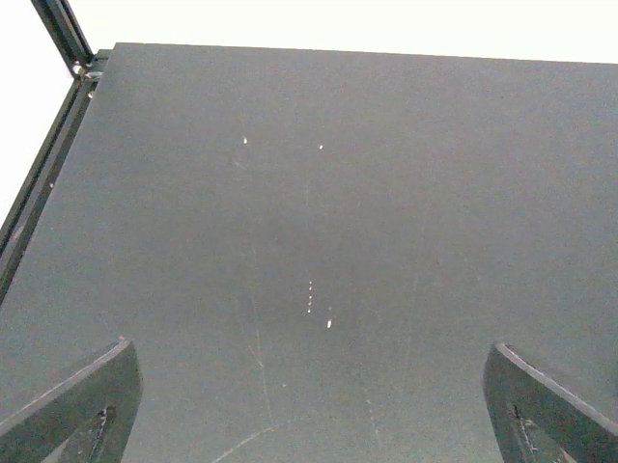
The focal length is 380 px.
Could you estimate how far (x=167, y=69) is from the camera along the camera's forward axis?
488mm

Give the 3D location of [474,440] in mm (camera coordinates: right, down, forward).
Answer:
(125, 156, 283)

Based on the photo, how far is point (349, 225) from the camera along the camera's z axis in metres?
0.378

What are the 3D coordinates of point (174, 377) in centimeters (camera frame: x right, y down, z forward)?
(-10.6, 11.2, 29.5)

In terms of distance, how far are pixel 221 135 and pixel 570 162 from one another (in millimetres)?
407

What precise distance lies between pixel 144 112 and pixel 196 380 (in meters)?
0.319

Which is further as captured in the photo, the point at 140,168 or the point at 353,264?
the point at 140,168

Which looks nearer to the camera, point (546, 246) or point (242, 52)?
point (546, 246)

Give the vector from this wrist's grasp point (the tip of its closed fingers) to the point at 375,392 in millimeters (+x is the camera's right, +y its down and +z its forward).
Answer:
(51, 91, 202)

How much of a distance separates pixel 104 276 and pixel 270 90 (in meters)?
0.293

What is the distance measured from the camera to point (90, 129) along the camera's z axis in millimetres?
427

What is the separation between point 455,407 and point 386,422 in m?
0.057

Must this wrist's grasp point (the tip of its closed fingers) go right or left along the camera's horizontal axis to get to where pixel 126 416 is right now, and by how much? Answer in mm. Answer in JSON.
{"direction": "left", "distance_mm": 44}

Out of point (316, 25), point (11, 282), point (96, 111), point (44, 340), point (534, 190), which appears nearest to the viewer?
point (44, 340)

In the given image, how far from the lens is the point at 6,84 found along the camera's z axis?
1.335ft

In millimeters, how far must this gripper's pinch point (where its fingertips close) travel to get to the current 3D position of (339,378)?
223

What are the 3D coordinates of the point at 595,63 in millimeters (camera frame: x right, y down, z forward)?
(416, -250, 546)

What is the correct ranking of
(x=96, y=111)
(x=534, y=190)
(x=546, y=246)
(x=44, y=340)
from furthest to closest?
(x=96, y=111) > (x=534, y=190) > (x=546, y=246) > (x=44, y=340)

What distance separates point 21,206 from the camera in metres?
0.397

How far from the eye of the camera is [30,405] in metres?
0.061

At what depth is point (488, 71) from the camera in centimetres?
52.1

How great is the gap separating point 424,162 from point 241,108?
0.225m

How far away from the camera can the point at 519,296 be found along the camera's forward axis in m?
0.346

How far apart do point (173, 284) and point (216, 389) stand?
0.100 metres

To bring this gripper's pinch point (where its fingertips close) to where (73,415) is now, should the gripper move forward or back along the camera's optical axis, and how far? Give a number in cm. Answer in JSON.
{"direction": "back", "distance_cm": 2.6}

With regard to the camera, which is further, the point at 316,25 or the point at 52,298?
the point at 316,25

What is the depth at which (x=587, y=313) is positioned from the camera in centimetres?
34.1
